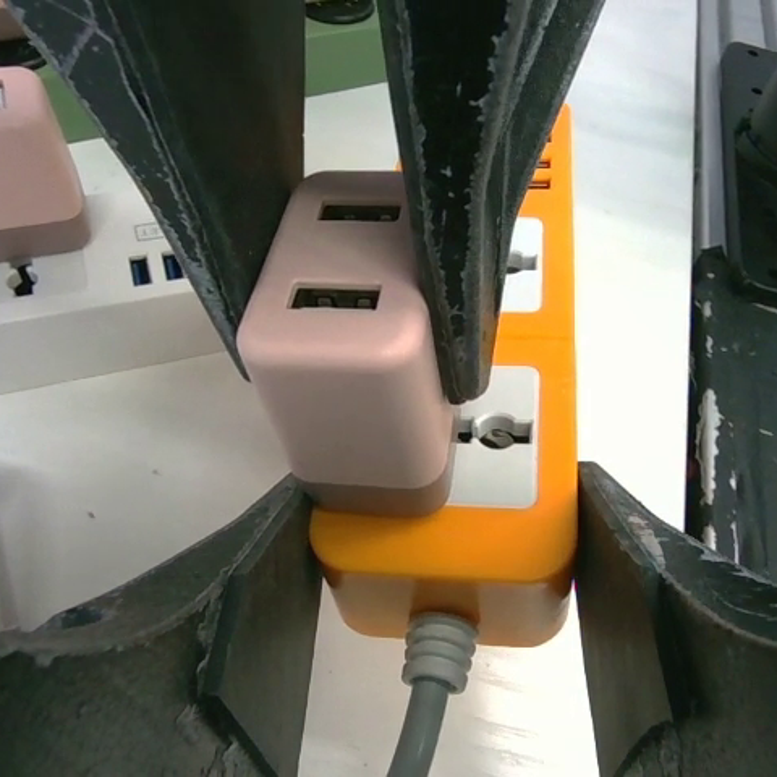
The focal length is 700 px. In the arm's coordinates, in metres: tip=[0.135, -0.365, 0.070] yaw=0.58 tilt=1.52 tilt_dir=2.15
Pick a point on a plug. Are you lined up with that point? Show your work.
Plug: at (345, 348)
Spot straight below the gripper: (450, 478)
Gap right in the picture ≈ -0.020 m
Gap up in the picture ≈ -0.017 m (measured in the arm's xy plane; from this camera angle, the point appears above the landing spot)
Picture right, in the arm's axes = (cos(yaw), sin(yaw)) = (cos(0.58), sin(0.58)) = (0.836, 0.548)
Picture up, in the arm's axes = (-sin(yaw), cos(yaw)) = (-0.548, 0.836)
Move = gap right × picture right + gap up × picture up = -0.020 × (0.836, 0.548) + (-0.017) × (-0.548, 0.836) = (-0.007, -0.025) m
Target = tip + move = (0.135, -0.365) + (-0.007, -0.025) = (0.128, -0.390) m
Distance to move = √((-0.007)² + (-0.025)²) = 0.026 m
Lined up (within 0.02 m)? 0.026 ≥ 0.02, so no
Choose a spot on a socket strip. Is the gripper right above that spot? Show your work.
Socket strip: at (442, 583)
Spot straight below the gripper: (450, 478)
Gap right in the picture ≈ -0.003 m
Gap up in the picture ≈ -0.029 m
Picture right, in the arm's axes = (cos(yaw), sin(yaw)) = (cos(0.58), sin(0.58)) = (0.836, 0.548)
Picture up, in the arm's axes = (-sin(yaw), cos(yaw)) = (-0.548, 0.836)
Move = gap right × picture right + gap up × picture up = -0.003 × (0.836, 0.548) + (-0.029) × (-0.548, 0.836) = (0.013, -0.026) m
Target = tip + move = (0.135, -0.365) + (0.013, -0.026) = (0.148, -0.391) m
Distance to move = √(0.013² + (-0.026)²) = 0.029 m
Lined up (within 0.02 m)? 0.029 ≥ 0.02, so no
